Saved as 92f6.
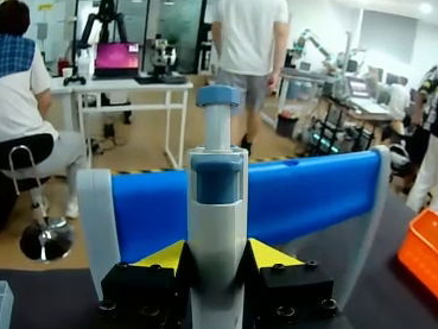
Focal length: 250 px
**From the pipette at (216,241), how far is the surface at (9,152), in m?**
0.99 metres

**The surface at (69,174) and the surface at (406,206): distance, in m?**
1.60 metres

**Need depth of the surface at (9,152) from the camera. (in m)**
0.70 metres

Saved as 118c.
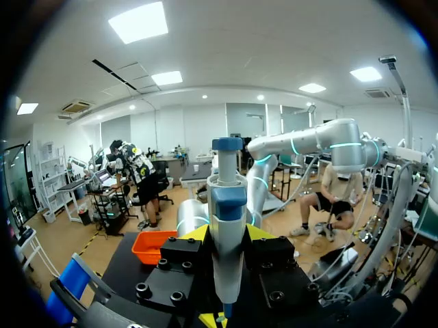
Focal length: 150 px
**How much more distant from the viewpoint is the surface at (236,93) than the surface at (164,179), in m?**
1.11 metres

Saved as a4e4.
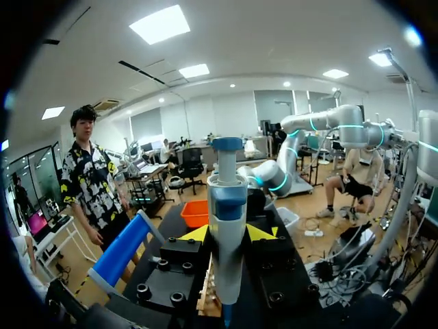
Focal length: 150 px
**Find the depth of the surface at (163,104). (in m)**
4.76 metres

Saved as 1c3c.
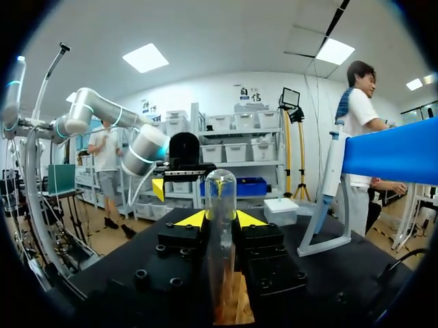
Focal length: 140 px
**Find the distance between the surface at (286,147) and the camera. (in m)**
1.68 metres

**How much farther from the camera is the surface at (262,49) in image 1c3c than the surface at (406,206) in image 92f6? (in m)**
1.04 metres

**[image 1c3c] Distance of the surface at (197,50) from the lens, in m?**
1.71 metres

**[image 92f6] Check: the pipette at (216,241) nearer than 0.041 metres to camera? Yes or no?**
no

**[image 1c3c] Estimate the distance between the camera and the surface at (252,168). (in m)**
2.32 metres

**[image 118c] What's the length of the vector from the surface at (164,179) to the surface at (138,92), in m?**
2.38 metres

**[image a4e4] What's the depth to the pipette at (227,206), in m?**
0.08 metres

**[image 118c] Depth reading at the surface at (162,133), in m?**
4.77 metres

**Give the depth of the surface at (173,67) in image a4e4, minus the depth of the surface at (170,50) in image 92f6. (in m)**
0.60 metres

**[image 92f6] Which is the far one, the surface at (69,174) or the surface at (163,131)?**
the surface at (163,131)

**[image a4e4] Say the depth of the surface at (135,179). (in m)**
1.83 metres

